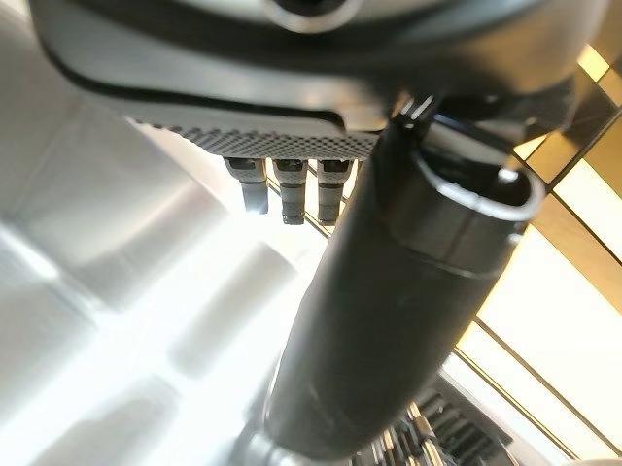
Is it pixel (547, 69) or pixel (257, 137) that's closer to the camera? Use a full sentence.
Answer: Checking pixel (547, 69) against pixel (257, 137), the one with less depth is pixel (547, 69).
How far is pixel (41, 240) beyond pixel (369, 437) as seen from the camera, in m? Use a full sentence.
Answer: From the camera, pixel (41, 240) is more distant than pixel (369, 437) by 0.291 m.
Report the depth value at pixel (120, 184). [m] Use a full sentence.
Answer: The distance between the camera and pixel (120, 184) comes out to 0.353 m.
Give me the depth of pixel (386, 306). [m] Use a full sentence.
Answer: Pixel (386, 306) sits 0.060 m from the camera.
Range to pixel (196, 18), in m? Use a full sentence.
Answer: The distance between the camera and pixel (196, 18) comes out to 0.041 m.
